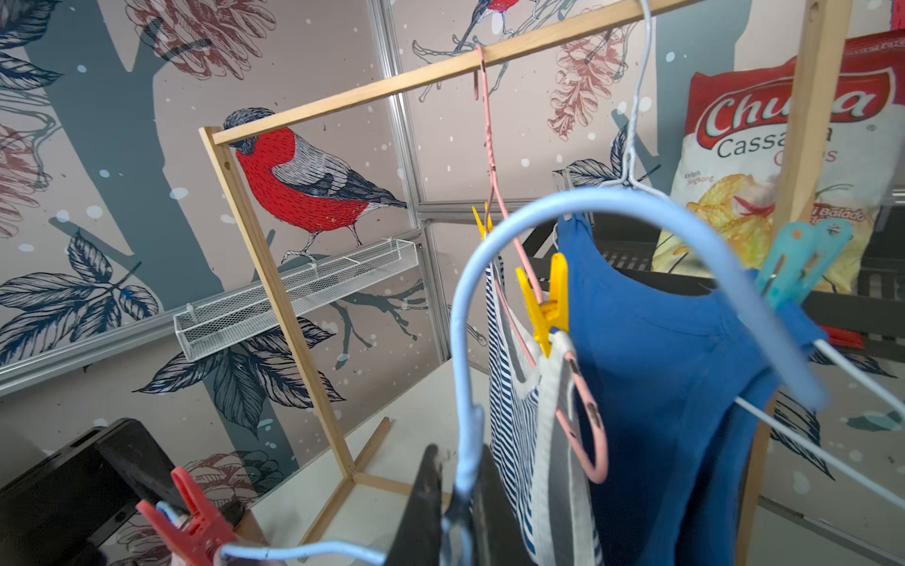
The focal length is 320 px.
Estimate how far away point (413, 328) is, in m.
0.911
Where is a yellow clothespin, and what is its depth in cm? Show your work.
Location: (548, 315)
Edge pixels: (527, 311), (567, 300)
Apparent size = √((567 − 527)² + (311 − 300)²) = 41 px
Real size ≈ 2.1 cm
Distance from the camera = focal length × real size ÷ apparent size = 320 × 2.1 ÷ 41 = 16.4 cm
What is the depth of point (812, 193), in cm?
22.6
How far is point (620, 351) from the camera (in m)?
0.281
